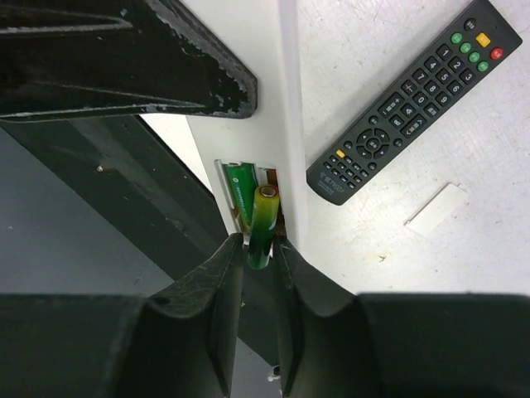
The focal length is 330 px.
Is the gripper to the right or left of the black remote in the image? left
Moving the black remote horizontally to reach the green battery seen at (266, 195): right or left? left
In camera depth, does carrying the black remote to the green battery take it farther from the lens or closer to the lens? closer
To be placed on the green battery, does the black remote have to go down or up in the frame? down
